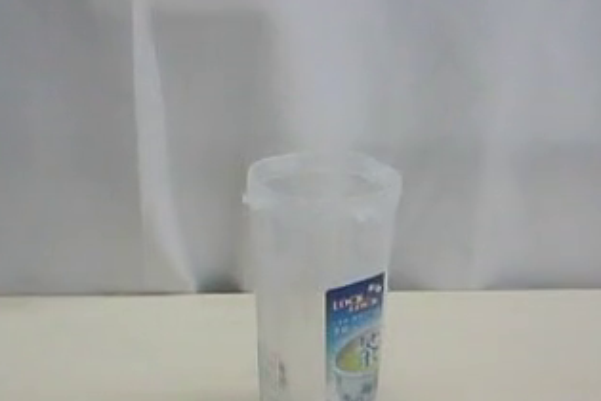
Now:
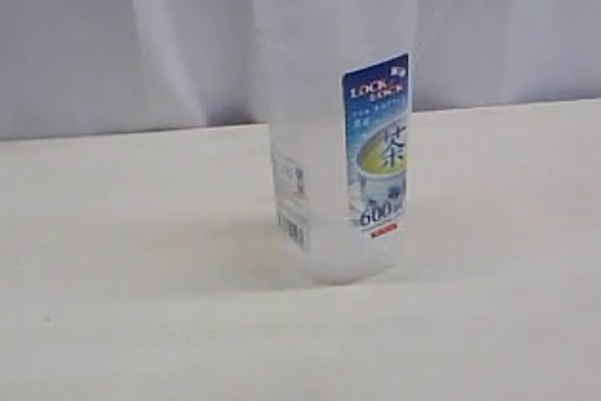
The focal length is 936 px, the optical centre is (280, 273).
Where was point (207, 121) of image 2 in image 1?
[197, 287]
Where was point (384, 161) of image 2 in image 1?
[359, 362]
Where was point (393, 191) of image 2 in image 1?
[366, 387]
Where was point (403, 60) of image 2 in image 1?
[379, 278]
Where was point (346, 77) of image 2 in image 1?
[328, 292]
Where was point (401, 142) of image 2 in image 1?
[375, 345]
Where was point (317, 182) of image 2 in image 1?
[298, 377]
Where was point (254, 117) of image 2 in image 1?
[242, 285]
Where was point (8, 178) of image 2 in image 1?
[10, 336]
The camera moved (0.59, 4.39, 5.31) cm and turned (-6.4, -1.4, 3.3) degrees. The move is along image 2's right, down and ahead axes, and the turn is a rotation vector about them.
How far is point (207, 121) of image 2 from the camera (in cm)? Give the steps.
Same point in image 1: (197, 287)
Lens distortion: small
With the camera's turn undone = (197, 287) rotated by (6.4, 1.4, -3.3) degrees = (218, 186)
Parallax in y = 186 − 121 = 65 px
Pixels from centre = 186 − 273 = -87 px
Depth = (focal length × move down − pixels from centre × move ahead) / parallax = (936 × 4.39 − (-87) × 5.31) / 65 = (4109.04 − (-461.97)) / 65 = 4571.01 / 65 = 70.3 cm
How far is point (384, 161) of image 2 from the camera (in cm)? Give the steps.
Same point in image 1: (359, 362)
Lens distortion: small
With the camera's turn undone = (359, 362) rotated by (6.4, 1.4, -3.3) degrees = (384, 252)
Parallax in y = 252 − 161 = 91 px
Pixels from centre = 252 − 273 = -21 px
Depth = (focal length × move down − pixels from centre × move ahead) / parallax = (936 × 4.39 − (-21) × 5.31) / 91 = (4109.04 − (-111.51)) / 91 = 4220.55 / 91 = 46.4 cm
